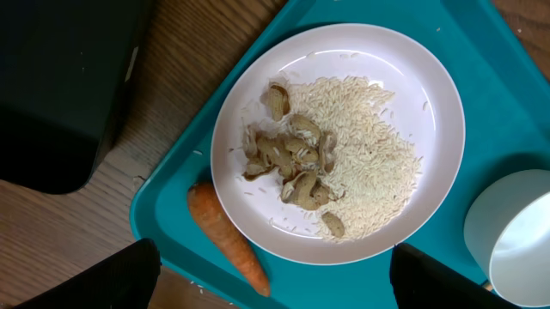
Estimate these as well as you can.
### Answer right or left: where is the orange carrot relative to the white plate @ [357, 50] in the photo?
left

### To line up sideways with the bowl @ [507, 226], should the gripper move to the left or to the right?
right

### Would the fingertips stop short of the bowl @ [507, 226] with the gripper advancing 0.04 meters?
yes

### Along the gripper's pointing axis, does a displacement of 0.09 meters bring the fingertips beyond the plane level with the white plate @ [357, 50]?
no

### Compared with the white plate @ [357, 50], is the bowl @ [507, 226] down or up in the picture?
down

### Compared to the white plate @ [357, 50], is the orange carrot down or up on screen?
down

